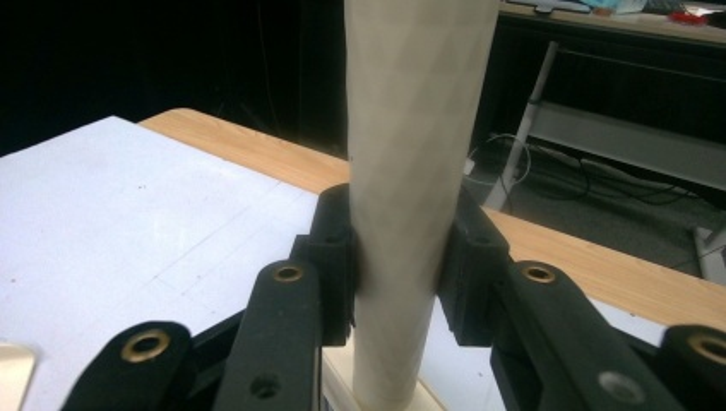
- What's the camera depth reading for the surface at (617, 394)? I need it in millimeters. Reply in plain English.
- Maybe 46 mm.
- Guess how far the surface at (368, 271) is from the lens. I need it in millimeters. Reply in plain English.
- 87 mm from the camera.
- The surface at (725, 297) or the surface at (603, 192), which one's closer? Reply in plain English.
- The closer one is the surface at (725, 297).
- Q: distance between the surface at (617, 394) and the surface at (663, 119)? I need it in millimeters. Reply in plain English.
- Just about 1602 mm.
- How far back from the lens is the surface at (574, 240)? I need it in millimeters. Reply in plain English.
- About 361 mm from the camera.
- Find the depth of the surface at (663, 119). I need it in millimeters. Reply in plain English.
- Its depth is about 1260 mm.
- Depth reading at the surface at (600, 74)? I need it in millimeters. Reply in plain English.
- About 1266 mm.
